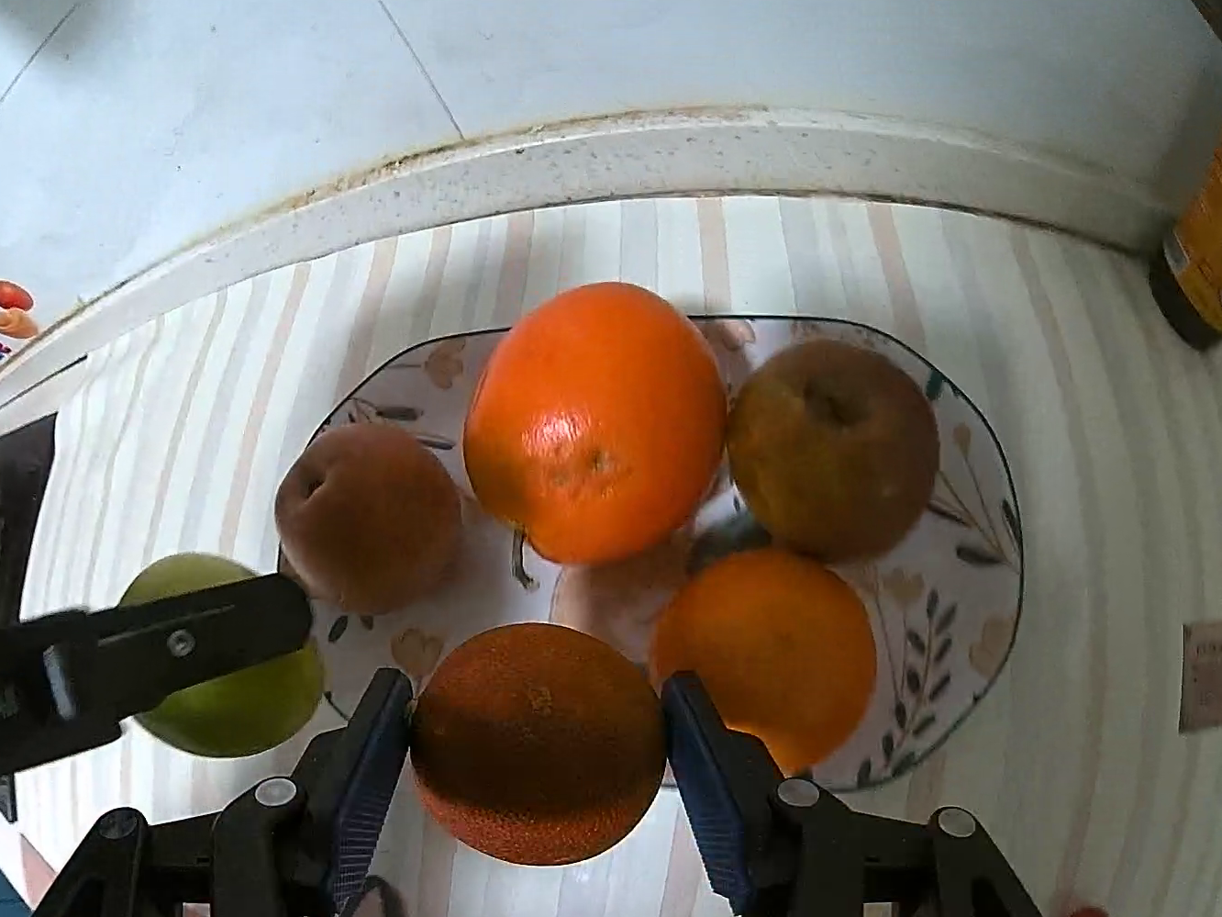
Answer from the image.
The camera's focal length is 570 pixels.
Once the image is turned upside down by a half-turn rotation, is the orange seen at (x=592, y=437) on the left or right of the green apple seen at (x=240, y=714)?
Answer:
left
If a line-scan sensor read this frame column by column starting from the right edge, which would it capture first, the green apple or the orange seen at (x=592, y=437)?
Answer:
the orange
